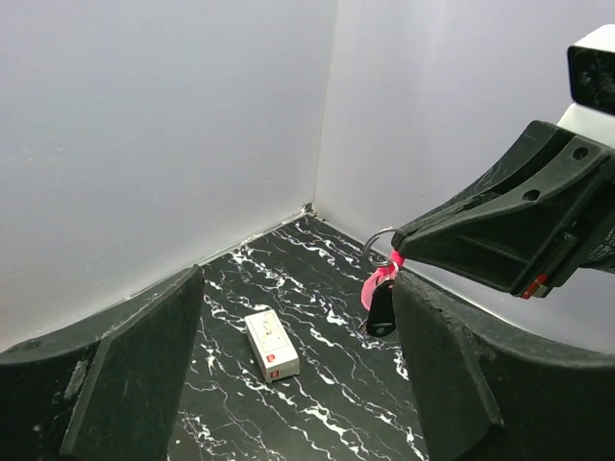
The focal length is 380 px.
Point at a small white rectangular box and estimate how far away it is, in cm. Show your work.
Location: (270, 341)
Opposite edges: (259, 313), (285, 377)
Size in pixels = sqrt((285 - 259)^2 + (377 - 313)^2) = 69 px
True size ≈ 11.5 cm
Distance from the camera = focal length * true size / size in pixels = 380 * 11.5 / 69 = 63.3 cm
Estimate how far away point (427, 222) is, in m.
0.234
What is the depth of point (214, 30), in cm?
63.4
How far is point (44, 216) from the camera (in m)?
0.562
